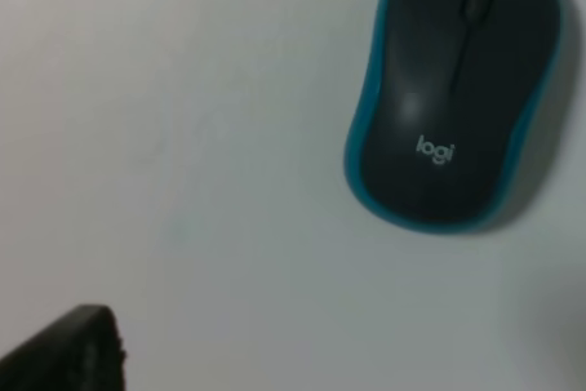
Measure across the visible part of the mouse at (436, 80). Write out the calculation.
Real size ≈ 5.3 cm
Edge pixels: (368, 65), (539, 104)
Apparent size = √((539 − 368)² + (104 − 65)²) = 175 px
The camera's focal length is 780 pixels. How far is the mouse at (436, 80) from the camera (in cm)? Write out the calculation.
Depth = focal length × real size / apparent size = 780 × 5.3 / 175 = 23.6 cm
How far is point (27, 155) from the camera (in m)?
0.277
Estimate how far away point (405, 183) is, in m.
0.235
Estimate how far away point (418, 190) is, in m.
0.234
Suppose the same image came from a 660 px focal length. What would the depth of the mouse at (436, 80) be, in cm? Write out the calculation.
Depth = focal length × real size / apparent size = 660 × 5.3 / 175 = 20.0 cm
